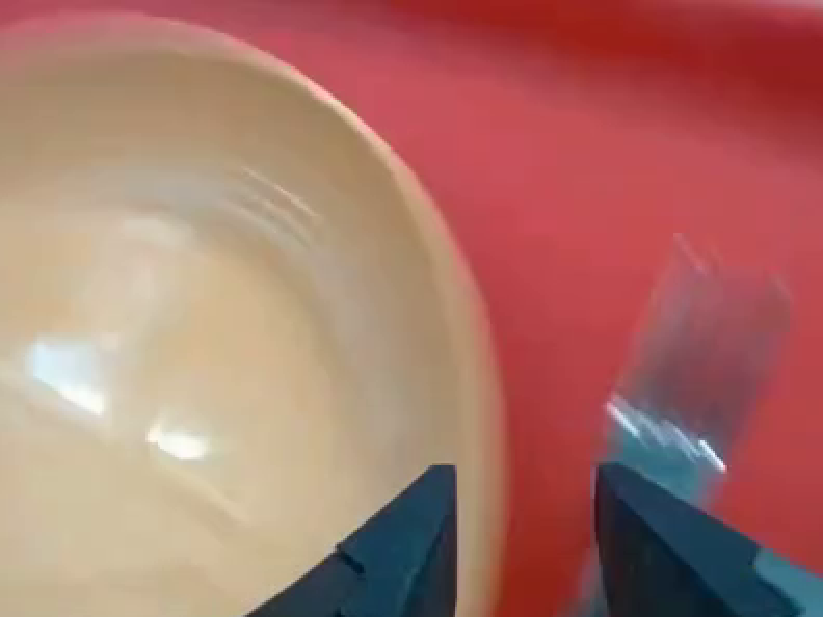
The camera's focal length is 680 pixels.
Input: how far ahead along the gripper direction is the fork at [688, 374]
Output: 62 mm more.
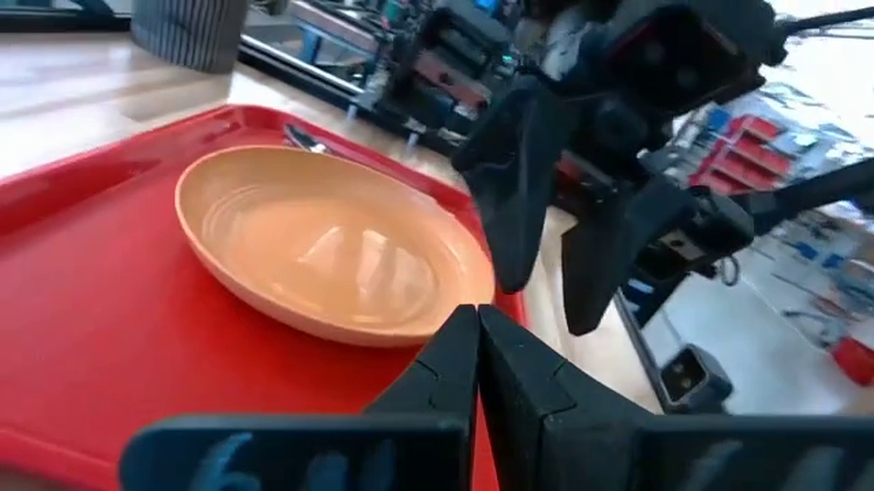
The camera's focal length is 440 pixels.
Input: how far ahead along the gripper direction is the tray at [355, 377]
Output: 125 mm more.
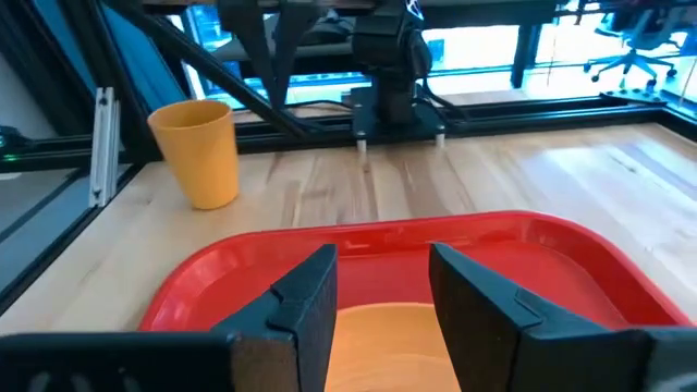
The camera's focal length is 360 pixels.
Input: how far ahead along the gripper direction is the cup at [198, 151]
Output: 260 mm more.
